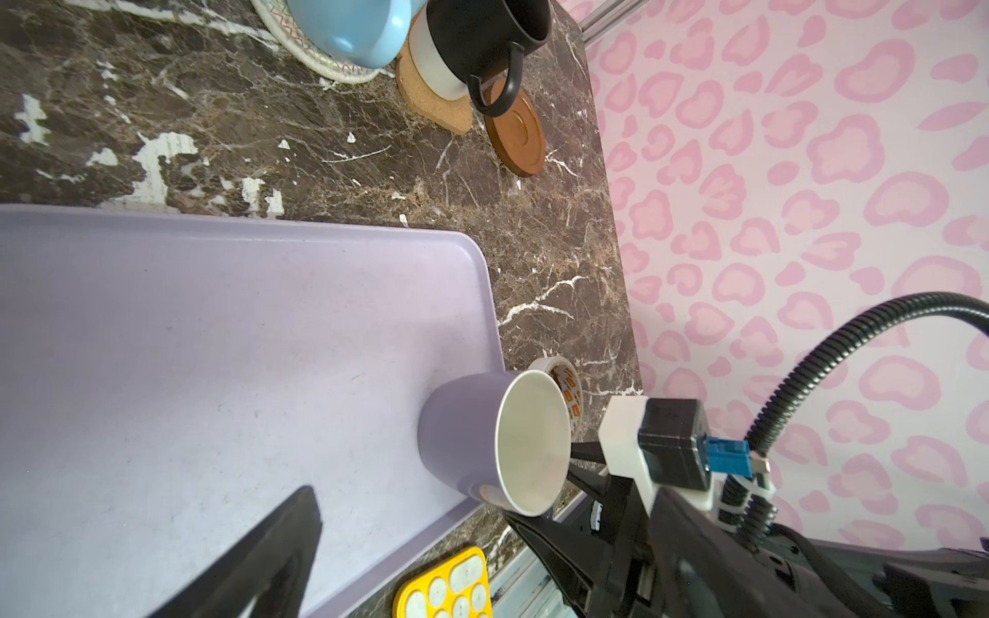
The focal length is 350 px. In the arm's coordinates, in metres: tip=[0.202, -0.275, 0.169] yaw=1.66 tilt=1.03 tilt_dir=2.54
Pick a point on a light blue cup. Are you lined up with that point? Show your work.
Light blue cup: pixel (345, 27)
Going straight down, the gripper lands at: (275, 456)
Gap right in the picture ≈ -0.008 m, ignoring height (the point only appears right of the landing spot because of the viewpoint)
Gap up in the picture ≈ 0.247 m
Picture right, in the arm's axes = (cos(yaw), sin(yaw)) = (cos(1.66), sin(1.66)) = (-0.089, 0.996)
Picture up, in the arm's axes = (-sin(yaw), cos(yaw)) = (-0.996, -0.089)
Move = gap right × picture right + gap up × picture up = -0.008 × (-0.089, 0.996) + 0.247 × (-0.996, -0.089) = (-0.245, -0.030) m
Target = tip + move = (0.202, -0.275) + (-0.245, -0.030) = (-0.043, -0.305) m
Distance to move = √((-0.245)² + (-0.030)²) = 0.247 m
Lined up (within 0.02 m)? 0.247 ≥ 0.02, so no
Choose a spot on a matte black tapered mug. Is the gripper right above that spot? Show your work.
Matte black tapered mug: pixel (472, 39)
Going straight down, the gripper lands at: (275, 456)
Gap right in the picture ≈ 0.079 m
Gap up in the picture ≈ 0.290 m
Picture right, in the arm's axes = (cos(yaw), sin(yaw)) = (cos(1.66), sin(1.66)) = (-0.089, 0.996)
Picture up, in the arm's axes = (-sin(yaw), cos(yaw)) = (-0.996, -0.089)
Move = gap right × picture right + gap up × picture up = 0.079 × (-0.089, 0.996) + 0.290 × (-0.996, -0.089) = (-0.296, 0.053) m
Target = tip + move = (0.202, -0.275) + (-0.296, 0.053) = (-0.094, -0.222) m
Distance to move = √((-0.296)² + 0.053²) = 0.301 m
Lined up (within 0.02 m)? 0.301 ≥ 0.02, so no
